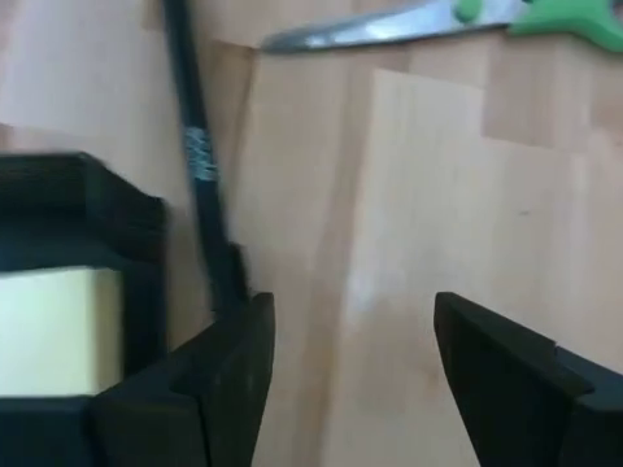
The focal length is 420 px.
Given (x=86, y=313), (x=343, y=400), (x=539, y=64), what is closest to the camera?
(x=86, y=313)

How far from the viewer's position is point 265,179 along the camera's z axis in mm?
151

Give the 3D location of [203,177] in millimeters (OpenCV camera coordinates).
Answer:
(-36, -19, 142)

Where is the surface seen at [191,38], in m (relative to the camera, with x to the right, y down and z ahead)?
(-0.044, -0.072, 0.155)

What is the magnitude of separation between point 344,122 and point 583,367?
0.115 metres

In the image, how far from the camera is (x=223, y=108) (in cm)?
15.4

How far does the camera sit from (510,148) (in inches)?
6.28

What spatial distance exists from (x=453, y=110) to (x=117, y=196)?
0.401 feet

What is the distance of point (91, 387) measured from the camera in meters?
0.107

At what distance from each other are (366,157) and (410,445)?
102 millimetres

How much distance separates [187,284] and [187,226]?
0.020 m

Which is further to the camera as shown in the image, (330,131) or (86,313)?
(330,131)

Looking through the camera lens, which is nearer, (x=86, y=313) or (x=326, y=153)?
(x=86, y=313)

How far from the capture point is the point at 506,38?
0.547ft

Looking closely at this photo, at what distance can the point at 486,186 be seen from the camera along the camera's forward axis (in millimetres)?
156

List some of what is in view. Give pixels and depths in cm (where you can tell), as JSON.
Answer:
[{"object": "black pen", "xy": [223, 267], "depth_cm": 14.0}, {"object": "black organizer", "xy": [29, 208]}]

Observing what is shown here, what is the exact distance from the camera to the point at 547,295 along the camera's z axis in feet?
0.497

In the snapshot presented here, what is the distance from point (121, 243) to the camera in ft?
0.401
